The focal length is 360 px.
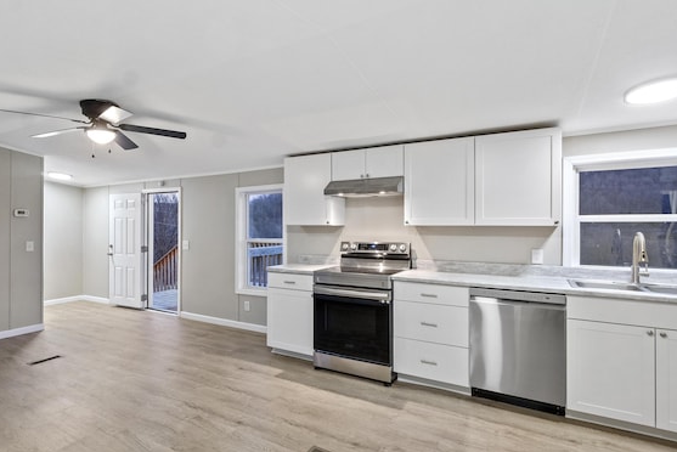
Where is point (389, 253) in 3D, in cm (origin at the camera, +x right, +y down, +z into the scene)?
(54, 29, 388)

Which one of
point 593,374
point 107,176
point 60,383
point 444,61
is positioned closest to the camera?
point 444,61

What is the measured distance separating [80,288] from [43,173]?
282 centimetres

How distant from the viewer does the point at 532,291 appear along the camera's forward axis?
2.81 meters

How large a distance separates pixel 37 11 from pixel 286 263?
11.4 ft

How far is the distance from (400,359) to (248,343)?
1.98 metres

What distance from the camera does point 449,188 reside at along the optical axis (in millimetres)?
3400

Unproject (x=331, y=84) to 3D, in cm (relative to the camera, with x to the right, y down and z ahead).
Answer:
(-5, -94, 236)

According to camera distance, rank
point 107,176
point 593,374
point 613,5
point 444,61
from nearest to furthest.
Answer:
point 613,5 → point 444,61 → point 593,374 → point 107,176

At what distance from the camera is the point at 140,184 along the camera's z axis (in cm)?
598

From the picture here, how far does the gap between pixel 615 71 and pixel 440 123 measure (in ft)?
3.92

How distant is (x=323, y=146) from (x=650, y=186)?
9.54ft

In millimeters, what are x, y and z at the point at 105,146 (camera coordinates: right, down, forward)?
(-2831, -964, 4177)

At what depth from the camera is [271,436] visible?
239 cm

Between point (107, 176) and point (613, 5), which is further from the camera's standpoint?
point (107, 176)

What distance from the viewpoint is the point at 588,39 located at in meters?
1.80

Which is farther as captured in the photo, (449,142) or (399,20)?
(449,142)

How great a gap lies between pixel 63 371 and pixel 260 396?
6.77 feet

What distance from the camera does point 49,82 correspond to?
89.2 inches

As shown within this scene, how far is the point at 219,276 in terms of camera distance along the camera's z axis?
5.16 meters

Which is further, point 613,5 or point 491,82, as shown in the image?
point 491,82

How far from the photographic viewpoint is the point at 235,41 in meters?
1.82

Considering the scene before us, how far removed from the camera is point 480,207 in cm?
328
